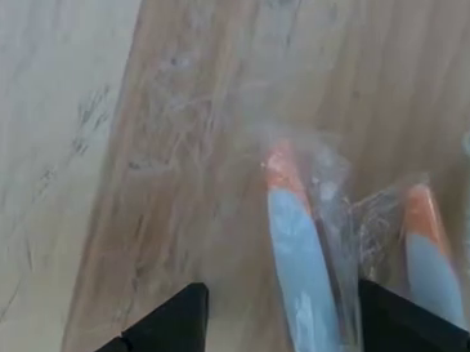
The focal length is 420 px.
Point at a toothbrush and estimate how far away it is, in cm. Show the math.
Pixel: (309, 307)
Endpoints: (284, 304), (332, 292)
Size in the image = √((332 − 284)² + (304 − 292)²) = 49 px
Actual size ≈ 1.3 cm
Depth = focal length × actual size / size in the image = 420 × 1.3 / 49 = 11.1 cm
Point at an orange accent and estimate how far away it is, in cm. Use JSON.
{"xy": [424, 223], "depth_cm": 10.3}
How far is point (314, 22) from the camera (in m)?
0.10
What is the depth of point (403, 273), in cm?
10.9
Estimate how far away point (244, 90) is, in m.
0.10
